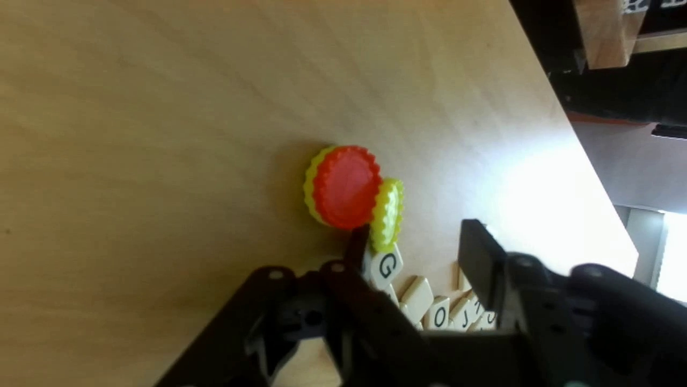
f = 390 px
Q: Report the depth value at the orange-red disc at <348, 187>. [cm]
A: Looks like 14.2 cm.
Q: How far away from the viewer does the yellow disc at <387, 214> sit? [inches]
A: About 5.8 in.
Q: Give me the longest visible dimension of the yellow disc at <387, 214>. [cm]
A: About 3.0 cm, I think.
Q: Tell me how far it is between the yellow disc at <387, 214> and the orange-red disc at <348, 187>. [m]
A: About 0.019 m apart.
